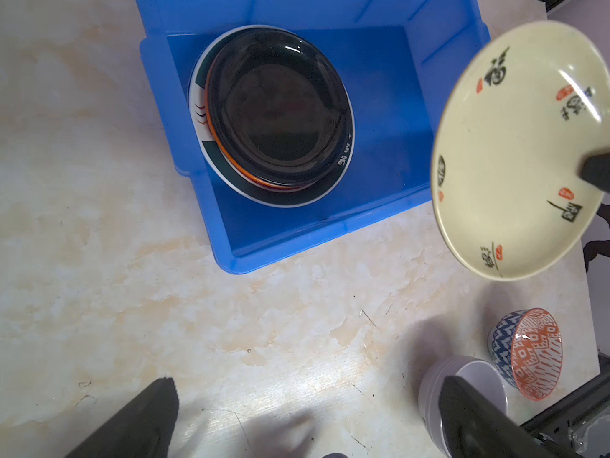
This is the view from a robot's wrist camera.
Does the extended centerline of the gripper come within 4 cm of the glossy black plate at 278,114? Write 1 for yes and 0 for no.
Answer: 0
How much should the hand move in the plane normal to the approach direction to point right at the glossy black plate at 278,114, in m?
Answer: Left 0.025 m, then up 0.063 m.
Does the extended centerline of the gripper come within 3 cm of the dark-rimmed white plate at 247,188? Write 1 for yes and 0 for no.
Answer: 0
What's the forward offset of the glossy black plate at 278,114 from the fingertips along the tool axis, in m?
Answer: 0.263 m.
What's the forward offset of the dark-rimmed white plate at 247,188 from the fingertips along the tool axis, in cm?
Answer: 21.0 cm.
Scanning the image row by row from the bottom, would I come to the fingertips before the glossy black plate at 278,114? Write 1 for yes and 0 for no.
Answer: 1.
